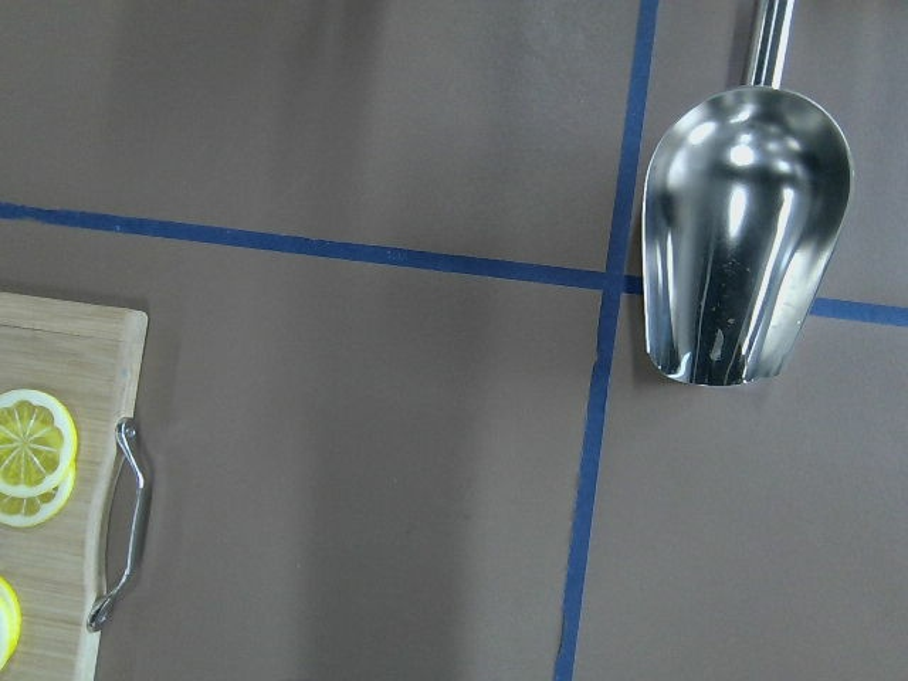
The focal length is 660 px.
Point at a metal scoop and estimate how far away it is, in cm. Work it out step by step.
Pixel: (745, 233)
Edge pixels: (648, 164), (841, 224)
Span in pixels = sqrt((841 - 648)**2 + (224 - 164)**2) = 202 px
Actual span ~ 9.8 cm
Distance from the camera = focal length * actual span / span in pixels = 660 * 9.8 / 202 = 32.0 cm
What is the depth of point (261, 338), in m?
0.378
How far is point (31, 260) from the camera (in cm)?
39.2
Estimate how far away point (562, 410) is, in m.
0.362
